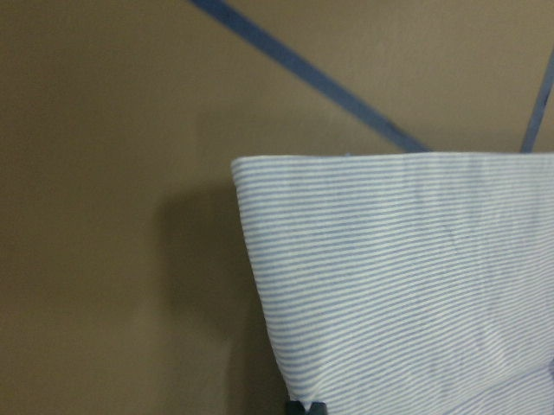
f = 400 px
1. depth of the spot at 529,196 relative to the spot at 37,272, how much more
Measure in mm. Roughly is fine. Answer in JSON.
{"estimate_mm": 81}
2. depth of the spot at 273,75 relative to the spot at 53,117, how much more
Measure in mm. Roughly is fine. Answer in JSON.
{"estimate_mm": 31}
3. depth of the spot at 326,115 relative to the spot at 254,181, how much more
Measure in mm. Roughly is fine. Answer in JSON.
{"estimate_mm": 36}
4. Kindly provide the distance between the spot at 273,75 and the spot at 37,272. Measure in mm. Roughly is fine. Answer in JSON.
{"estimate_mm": 130}
5. For this image, determine the depth of the spot at 365,162. Measure in mm. Roughly is fine. Answer in JSON.
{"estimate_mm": 185}
